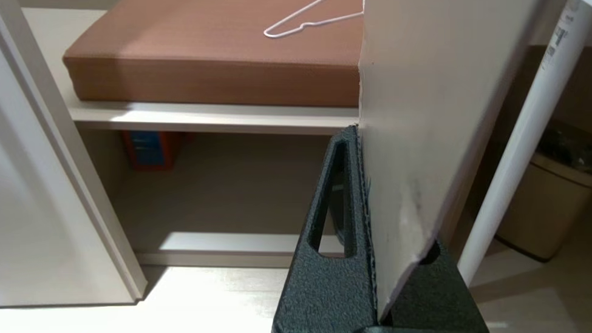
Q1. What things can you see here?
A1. I can see a brown cushion, a white hanger, a pale panel, a white pole, a beige bin, an orange-red and blue object, and a black gripper.

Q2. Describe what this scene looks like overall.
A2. A black gripper is holding the edge of a pale panel in front of a bench-like unit with a brown cushion on top. A white hanger lies on the cushion, and an orange-red and blue object sits in the open space underneath. On the right there is a white pole and a beige bin, and the floor is pale.

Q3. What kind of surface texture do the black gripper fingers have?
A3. A rough, grainy matte texture

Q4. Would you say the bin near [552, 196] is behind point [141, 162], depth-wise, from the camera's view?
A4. No.

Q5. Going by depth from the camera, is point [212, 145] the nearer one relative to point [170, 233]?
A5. No.

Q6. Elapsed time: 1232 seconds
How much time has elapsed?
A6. 1232 seconds have elapsed.

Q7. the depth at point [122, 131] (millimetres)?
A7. 997

